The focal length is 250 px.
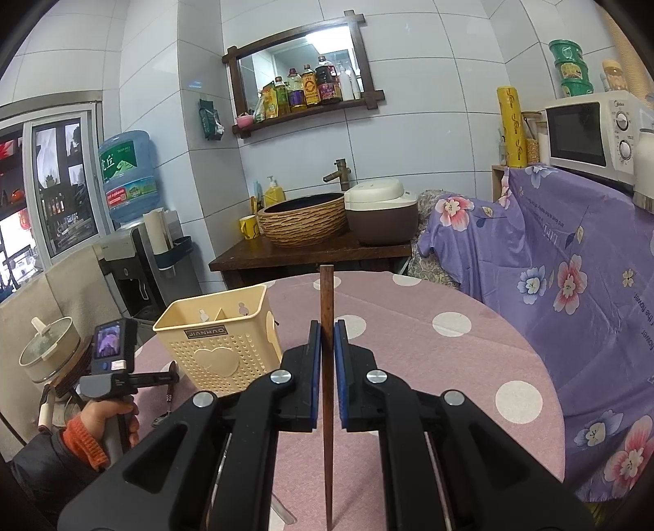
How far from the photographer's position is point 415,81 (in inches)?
35.31

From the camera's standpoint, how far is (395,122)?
1.013 metres

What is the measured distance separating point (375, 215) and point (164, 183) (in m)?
0.947

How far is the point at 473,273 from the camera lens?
26.17 inches

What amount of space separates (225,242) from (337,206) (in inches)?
22.36

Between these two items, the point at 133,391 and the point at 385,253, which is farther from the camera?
the point at 385,253

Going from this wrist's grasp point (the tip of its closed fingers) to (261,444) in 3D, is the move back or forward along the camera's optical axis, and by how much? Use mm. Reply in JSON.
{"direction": "back", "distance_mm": 84}

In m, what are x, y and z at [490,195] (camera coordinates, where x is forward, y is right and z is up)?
(1.036, 0.830, 0.349)

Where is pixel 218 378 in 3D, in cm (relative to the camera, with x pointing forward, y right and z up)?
(28.4, -14.1, -15.0)

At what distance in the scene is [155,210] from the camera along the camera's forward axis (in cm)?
77.0

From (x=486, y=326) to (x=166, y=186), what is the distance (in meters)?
1.250

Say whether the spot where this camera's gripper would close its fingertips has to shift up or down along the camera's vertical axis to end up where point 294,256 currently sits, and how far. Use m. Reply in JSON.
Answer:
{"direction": "up", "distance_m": 0.063}

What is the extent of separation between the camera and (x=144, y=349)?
0.456 m

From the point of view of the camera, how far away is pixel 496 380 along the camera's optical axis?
253 millimetres

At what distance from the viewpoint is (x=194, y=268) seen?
1.095m

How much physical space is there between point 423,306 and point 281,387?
43.8 centimetres

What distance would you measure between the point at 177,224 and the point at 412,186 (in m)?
1.124

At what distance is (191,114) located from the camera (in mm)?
840

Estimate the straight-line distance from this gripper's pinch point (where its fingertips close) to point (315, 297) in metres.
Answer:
0.442

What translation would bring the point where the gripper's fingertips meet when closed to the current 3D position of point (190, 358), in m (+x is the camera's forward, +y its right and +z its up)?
(0.137, -0.172, -0.082)

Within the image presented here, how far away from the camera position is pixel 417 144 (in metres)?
1.034

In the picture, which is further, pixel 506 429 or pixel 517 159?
pixel 517 159

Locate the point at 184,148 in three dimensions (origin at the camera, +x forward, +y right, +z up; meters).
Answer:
(0.855, -0.599, 0.486)

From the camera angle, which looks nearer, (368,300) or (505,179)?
(368,300)

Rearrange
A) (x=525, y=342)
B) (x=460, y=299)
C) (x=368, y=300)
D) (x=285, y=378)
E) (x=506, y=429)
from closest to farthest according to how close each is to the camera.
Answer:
(x=285, y=378) → (x=506, y=429) → (x=525, y=342) → (x=460, y=299) → (x=368, y=300)

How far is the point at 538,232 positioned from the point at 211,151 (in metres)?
1.376

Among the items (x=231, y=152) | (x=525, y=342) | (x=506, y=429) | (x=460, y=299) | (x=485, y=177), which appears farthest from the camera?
(x=231, y=152)
